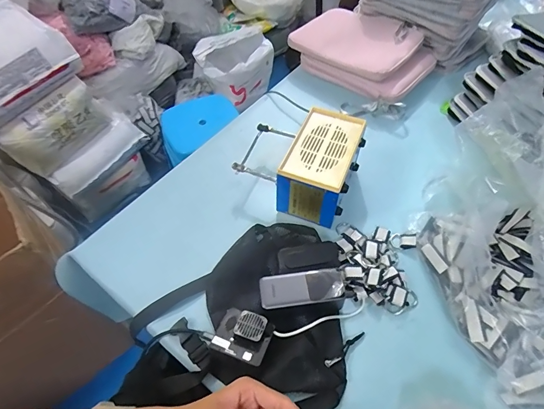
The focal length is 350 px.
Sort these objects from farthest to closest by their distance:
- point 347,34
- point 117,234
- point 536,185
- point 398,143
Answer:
point 347,34 → point 398,143 → point 117,234 → point 536,185

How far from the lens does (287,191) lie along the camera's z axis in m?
0.62

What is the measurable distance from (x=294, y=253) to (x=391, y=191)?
10.16 inches

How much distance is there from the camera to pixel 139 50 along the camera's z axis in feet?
4.78

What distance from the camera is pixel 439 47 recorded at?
2.893ft

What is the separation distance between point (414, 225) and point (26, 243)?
0.77 metres

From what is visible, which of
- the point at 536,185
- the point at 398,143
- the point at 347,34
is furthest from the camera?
the point at 347,34

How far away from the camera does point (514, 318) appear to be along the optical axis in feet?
1.69

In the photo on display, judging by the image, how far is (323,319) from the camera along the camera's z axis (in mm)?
533

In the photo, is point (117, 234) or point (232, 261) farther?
point (117, 234)

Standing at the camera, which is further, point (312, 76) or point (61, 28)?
point (61, 28)

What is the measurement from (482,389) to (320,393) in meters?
0.22

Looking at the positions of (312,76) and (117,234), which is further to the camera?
(312,76)

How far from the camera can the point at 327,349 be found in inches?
20.21

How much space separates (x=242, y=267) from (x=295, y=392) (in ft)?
0.68

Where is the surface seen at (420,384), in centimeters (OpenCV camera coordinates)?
(21.2, 25.6, 50.2)

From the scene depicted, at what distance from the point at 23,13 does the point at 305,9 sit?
4.763 ft

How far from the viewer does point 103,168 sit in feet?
4.41

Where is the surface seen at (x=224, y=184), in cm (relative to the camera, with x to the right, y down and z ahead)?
(-10.7, -4.4, 78.8)

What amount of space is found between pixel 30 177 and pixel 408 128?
160.5 centimetres

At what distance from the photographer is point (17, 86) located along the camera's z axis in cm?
104.8

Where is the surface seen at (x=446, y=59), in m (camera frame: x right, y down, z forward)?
(0.445, -0.370, 0.898)

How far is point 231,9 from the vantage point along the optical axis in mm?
1935
